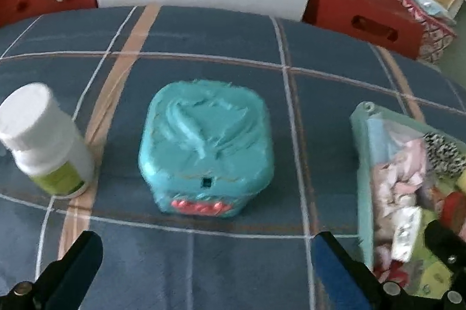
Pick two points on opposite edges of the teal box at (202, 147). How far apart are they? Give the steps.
Actual span ≈ 8.4 cm
Endpoints: (140, 142), (273, 153)
Span in the image = √((273 - 140)² + (153 - 142)²) = 133 px
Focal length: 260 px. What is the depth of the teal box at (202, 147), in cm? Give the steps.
Distance = focal length × actual span / span in the image = 260 × 8.4 / 133 = 16.4 cm
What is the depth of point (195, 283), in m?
0.193
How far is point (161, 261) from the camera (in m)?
0.200
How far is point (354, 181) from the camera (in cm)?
24.5
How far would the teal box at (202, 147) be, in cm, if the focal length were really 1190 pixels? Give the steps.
Distance = focal length × actual span / span in the image = 1190 × 8.4 / 133 = 75.2 cm
